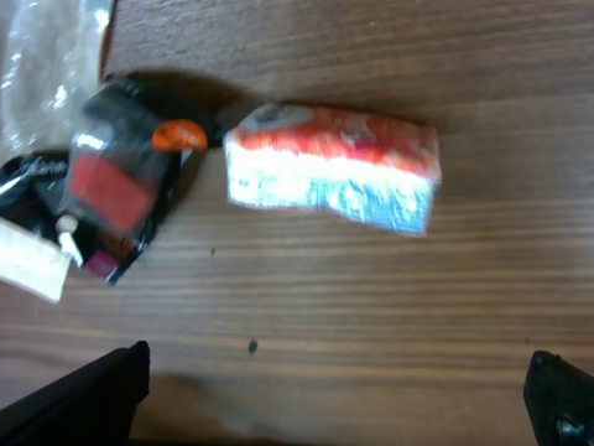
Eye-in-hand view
how much farther is the spot at pixel [58, 358] compared to the spot at pixel [352, 393]
[cm] Reply in plain English.
=> Roughly 5.6 centimeters.
how much farther is the spot at pixel [307, 420] compared to the spot at pixel [583, 260]
[cm] Reply in plain English.
=> Roughly 12.1 centimeters.
how much farther is the spot at pixel [168, 30] compared to the spot at pixel [460, 48]
[cm] Reply in plain English.
=> Roughly 2.4 centimeters.
Depth reading at the spot at pixel [157, 153], in cm? Reply in plain English.
=> Approximately 17.7 centimeters.
